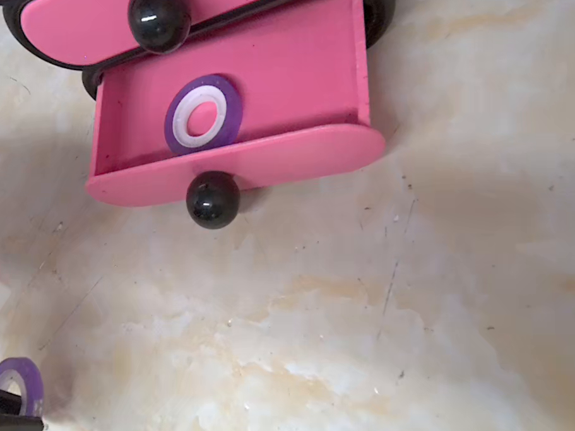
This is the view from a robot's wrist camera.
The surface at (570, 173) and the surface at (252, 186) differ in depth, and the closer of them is the surface at (570, 173).
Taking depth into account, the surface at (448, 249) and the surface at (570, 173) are 2 in apart.
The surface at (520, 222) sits 9 in from the camera.
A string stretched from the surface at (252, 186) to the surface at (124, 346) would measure 5 in.
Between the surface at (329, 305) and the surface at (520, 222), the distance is 4 in.
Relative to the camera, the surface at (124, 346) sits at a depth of 11 in.
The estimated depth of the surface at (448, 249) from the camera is 9 in.
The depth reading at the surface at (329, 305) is 9 in.
